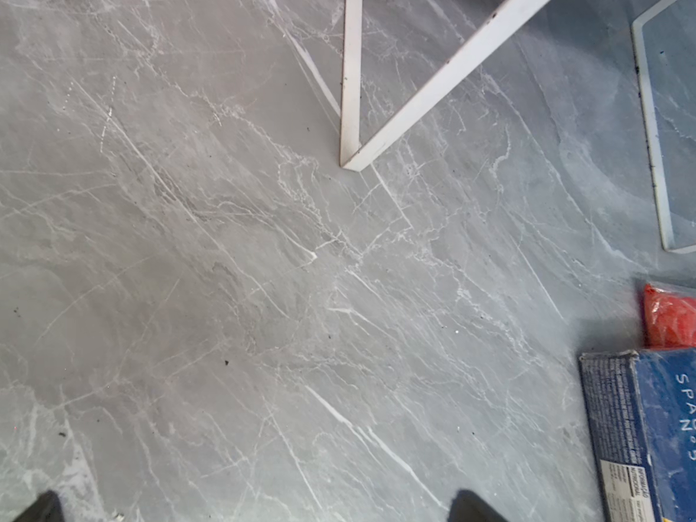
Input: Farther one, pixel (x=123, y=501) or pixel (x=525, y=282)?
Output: Pixel (x=525, y=282) is further.
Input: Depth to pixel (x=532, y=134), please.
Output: 0.338 m, roughly.
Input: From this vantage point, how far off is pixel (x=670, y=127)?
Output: Maybe 0.428 m.
